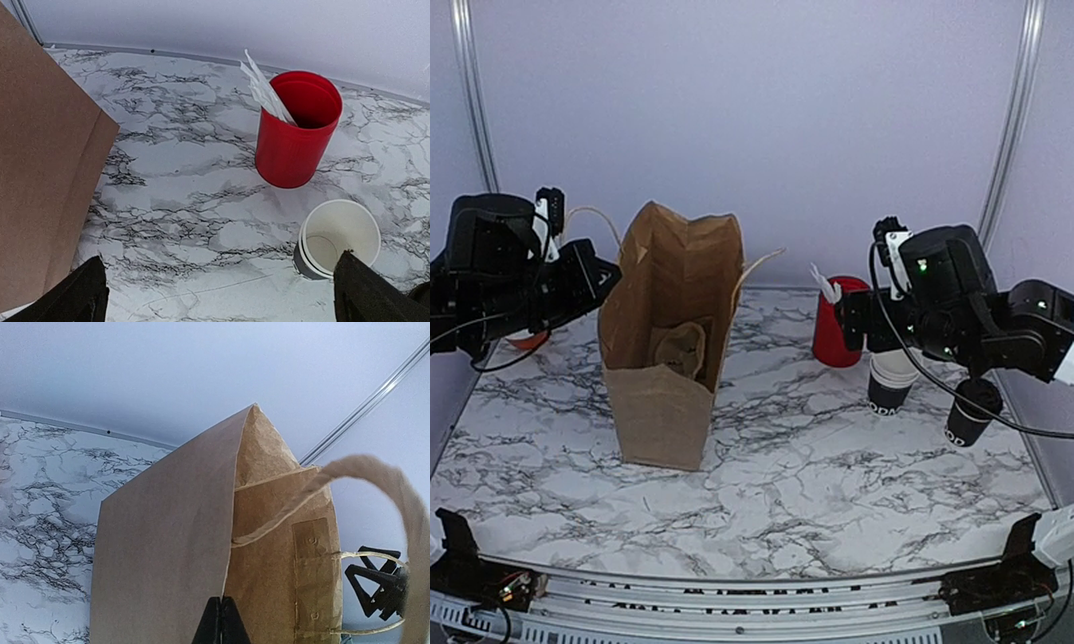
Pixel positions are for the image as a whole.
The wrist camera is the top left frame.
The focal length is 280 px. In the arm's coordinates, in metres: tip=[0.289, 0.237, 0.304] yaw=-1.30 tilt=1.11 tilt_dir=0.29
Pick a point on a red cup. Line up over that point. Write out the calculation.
Red cup: pixel (297, 131)
Going straight down, the gripper lands at: (227, 306)
Offset right in the picture ≈ 0.086 m
Offset up in the picture ≈ 0.176 m
Picture right, in the arm's axes = (cos(yaw), sin(yaw)) = (cos(-1.30), sin(-1.30)) = (0.267, -0.964)
Picture up, in the arm's axes = (-sin(yaw), cos(yaw)) = (0.964, 0.267)
Move = offset right × picture right + offset up × picture up = 0.086 × (0.267, -0.964) + 0.176 × (0.964, 0.267) = (0.193, -0.036) m
Goal = tip + move = (0.289, 0.237) + (0.193, -0.036) = (0.482, 0.201) m
Length of the move = √(0.193² + (-0.036)²) = 0.196 m
Already lined up (within 0.02 m)? 0.196 ≥ 0.02, so no
